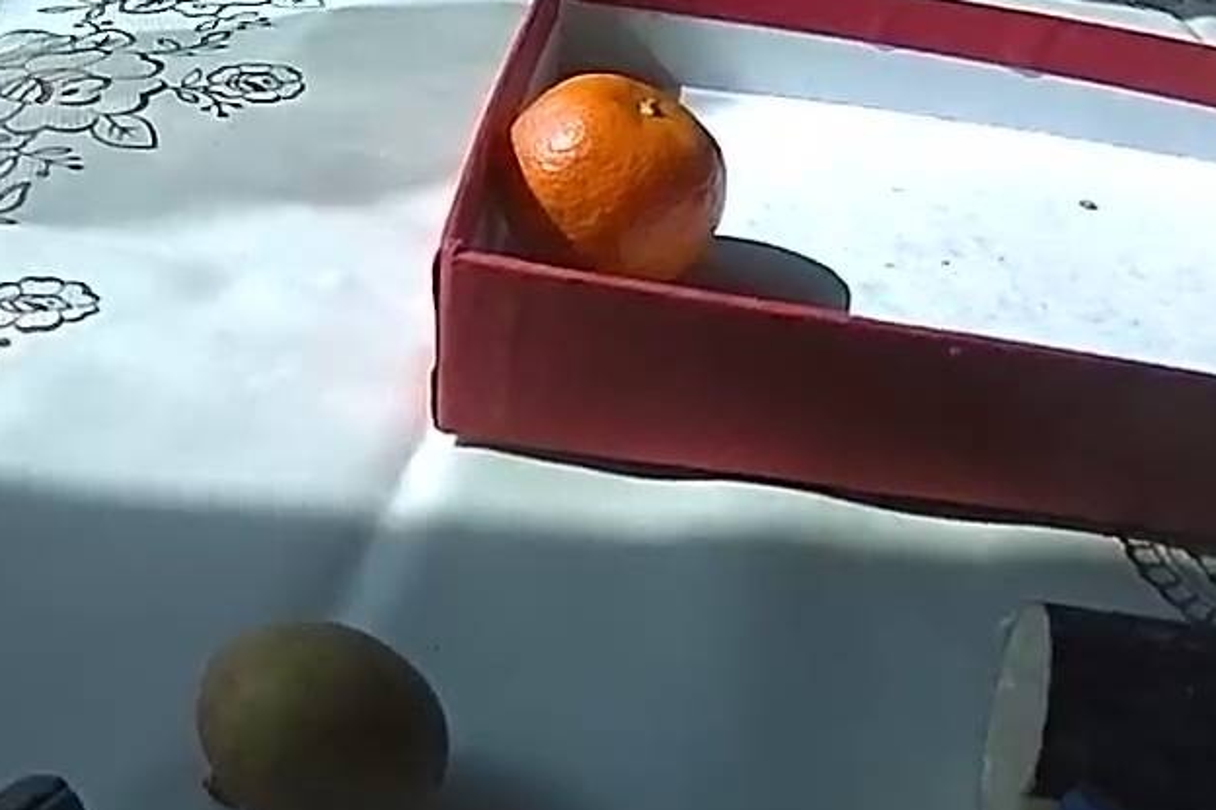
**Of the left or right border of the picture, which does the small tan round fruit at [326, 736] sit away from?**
right

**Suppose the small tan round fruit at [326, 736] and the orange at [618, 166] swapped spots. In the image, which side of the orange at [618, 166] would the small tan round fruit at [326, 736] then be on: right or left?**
right

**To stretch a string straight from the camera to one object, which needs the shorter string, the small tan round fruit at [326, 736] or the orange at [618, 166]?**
the small tan round fruit

